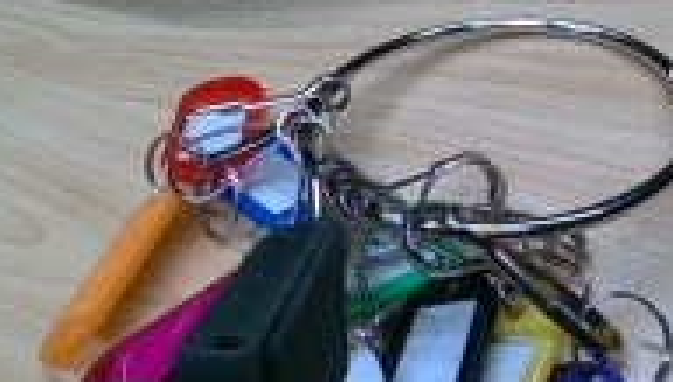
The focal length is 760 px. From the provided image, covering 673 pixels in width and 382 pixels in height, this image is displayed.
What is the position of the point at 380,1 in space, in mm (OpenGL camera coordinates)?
(14, 54, -224)

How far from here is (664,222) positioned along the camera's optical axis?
0.140 meters

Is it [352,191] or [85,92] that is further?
[85,92]

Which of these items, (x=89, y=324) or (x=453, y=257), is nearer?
(x=453, y=257)

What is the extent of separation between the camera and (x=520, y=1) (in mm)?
203

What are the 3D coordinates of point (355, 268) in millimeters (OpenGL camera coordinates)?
(4, -15, -145)

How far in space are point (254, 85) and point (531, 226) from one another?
0.347 feet

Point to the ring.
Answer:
[524, 26]

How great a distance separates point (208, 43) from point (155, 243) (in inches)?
3.02

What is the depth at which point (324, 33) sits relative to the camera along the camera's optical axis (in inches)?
8.72

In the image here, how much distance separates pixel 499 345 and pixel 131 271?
0.081 metres

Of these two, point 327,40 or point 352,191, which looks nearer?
point 352,191

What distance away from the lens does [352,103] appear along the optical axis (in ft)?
0.645

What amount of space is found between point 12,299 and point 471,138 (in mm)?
111

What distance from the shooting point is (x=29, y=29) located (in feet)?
0.911

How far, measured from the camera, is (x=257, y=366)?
0.071 metres

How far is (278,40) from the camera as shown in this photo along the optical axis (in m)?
0.226

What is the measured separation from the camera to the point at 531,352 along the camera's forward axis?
0.399ft
